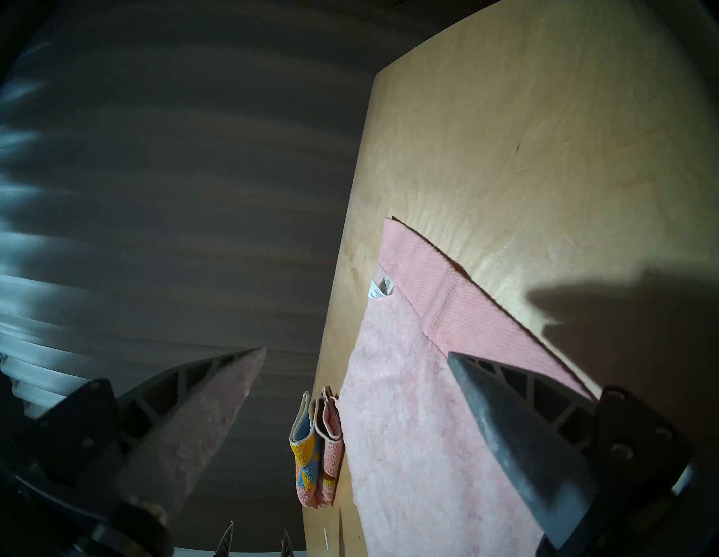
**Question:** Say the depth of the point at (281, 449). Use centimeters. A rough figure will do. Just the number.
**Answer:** 165

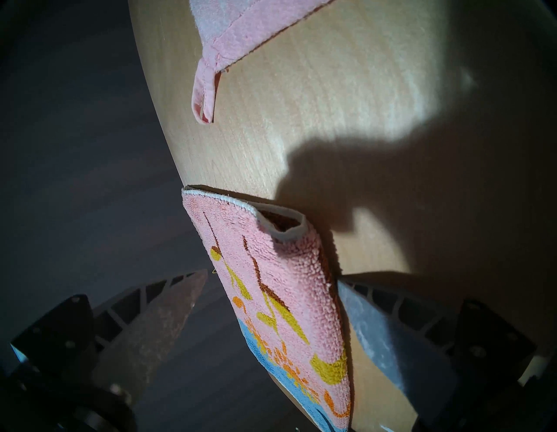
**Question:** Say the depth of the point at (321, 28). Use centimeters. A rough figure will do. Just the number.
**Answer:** 6

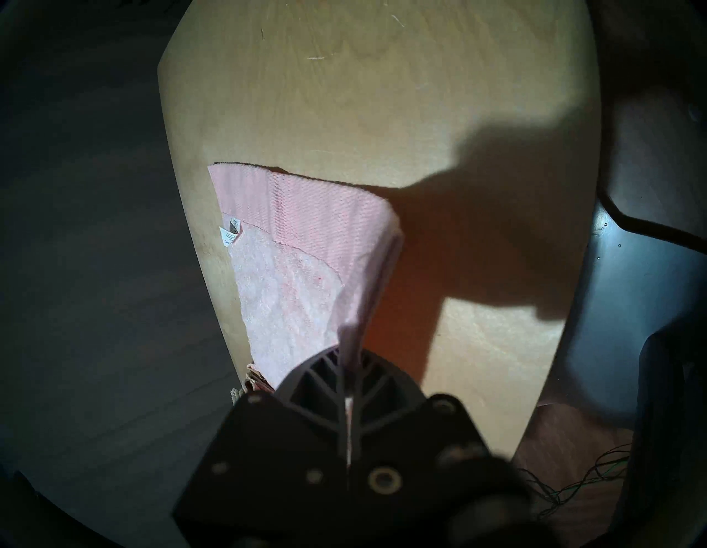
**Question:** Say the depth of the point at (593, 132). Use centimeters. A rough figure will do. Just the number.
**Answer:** 7

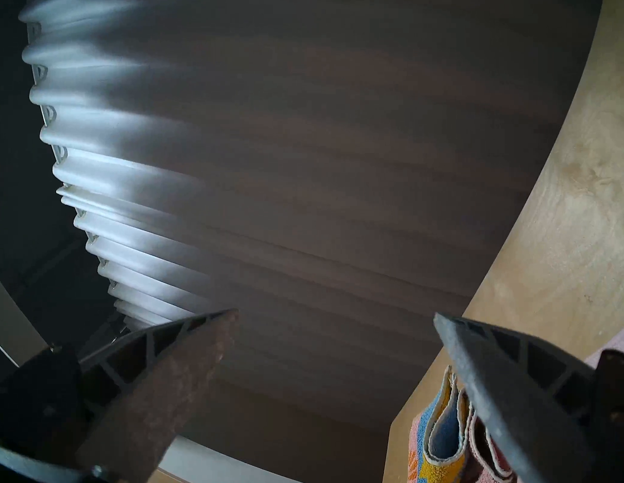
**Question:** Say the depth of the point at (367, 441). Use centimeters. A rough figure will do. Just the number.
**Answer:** 205

